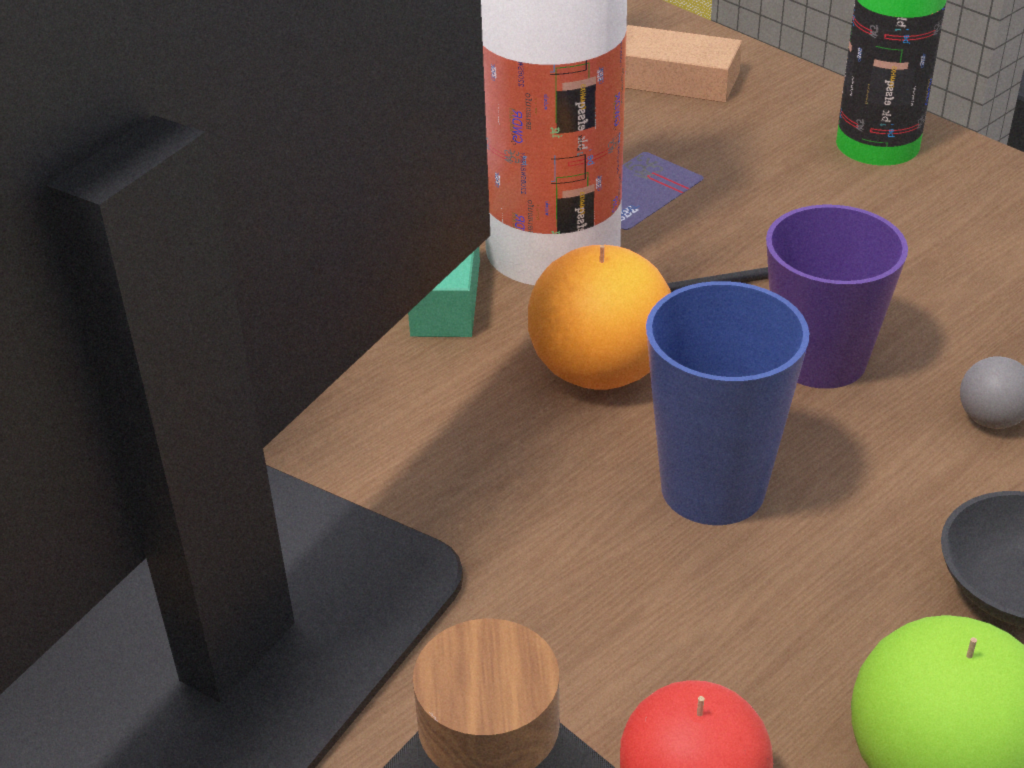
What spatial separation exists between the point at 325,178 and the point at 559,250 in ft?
0.912

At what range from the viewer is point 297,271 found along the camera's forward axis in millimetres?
658

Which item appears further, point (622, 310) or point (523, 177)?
point (523, 177)

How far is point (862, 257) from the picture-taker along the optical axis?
33.26 inches

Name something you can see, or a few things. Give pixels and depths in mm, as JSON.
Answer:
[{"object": "box", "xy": [681, 63], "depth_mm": 1089}, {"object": "cup", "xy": [721, 413], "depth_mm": 700}]

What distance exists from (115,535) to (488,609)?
198 millimetres

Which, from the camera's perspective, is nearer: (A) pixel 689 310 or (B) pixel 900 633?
(B) pixel 900 633

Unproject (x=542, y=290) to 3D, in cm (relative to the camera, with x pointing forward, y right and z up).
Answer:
(81.6, 1.7, 5.2)

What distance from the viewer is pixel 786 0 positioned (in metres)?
2.060

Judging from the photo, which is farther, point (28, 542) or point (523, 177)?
point (523, 177)

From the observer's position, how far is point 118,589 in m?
0.725

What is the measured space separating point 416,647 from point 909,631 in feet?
0.761

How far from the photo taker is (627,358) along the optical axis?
2.642 feet

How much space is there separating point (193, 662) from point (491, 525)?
0.582 feet

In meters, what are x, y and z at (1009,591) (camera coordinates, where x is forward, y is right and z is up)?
(0.717, 0.244, -0.102)

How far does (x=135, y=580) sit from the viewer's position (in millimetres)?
729

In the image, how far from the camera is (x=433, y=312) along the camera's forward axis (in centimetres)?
87.6

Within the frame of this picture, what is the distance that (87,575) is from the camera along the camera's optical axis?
598 millimetres
